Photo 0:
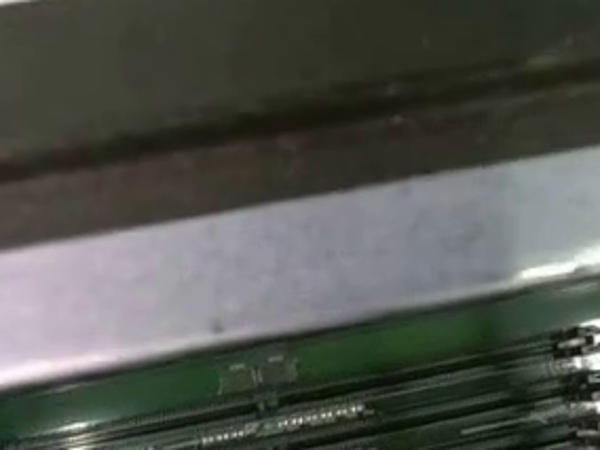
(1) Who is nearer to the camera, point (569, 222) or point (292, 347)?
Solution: point (569, 222)
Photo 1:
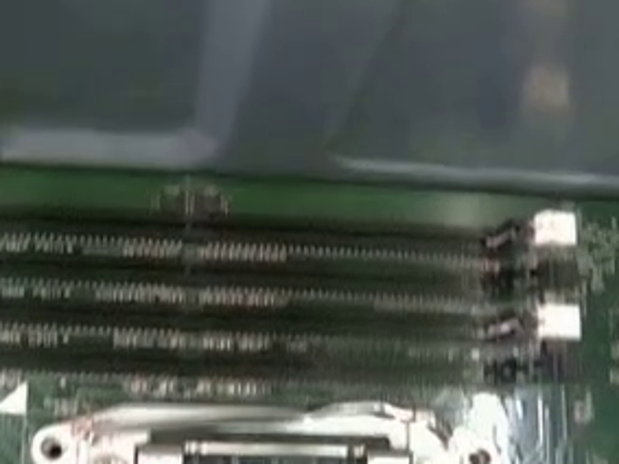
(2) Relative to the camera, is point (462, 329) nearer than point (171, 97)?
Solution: no
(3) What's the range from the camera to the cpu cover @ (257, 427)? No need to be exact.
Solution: 18 cm
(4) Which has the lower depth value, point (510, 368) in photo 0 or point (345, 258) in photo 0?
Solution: point (345, 258) in photo 0
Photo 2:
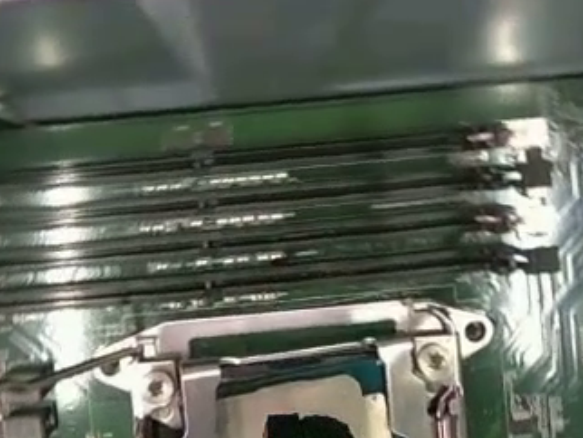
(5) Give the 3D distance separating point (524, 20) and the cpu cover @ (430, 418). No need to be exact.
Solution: 11 cm
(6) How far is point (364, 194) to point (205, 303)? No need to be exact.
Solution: 5 cm
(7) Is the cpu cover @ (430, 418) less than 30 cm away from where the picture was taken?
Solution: yes
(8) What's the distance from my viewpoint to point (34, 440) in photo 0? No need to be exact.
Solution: 18 cm
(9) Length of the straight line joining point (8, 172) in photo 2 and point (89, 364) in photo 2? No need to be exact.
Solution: 5 cm
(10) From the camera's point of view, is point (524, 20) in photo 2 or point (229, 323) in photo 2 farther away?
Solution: point (229, 323) in photo 2
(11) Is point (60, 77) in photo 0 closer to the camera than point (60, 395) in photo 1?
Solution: yes
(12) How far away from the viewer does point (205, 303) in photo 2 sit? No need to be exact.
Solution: 18 cm
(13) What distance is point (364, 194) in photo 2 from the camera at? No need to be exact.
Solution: 18 cm
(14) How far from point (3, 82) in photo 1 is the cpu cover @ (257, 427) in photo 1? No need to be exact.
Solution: 9 cm
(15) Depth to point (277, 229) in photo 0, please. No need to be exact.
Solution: 4 cm
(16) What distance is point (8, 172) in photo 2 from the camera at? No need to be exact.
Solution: 18 cm
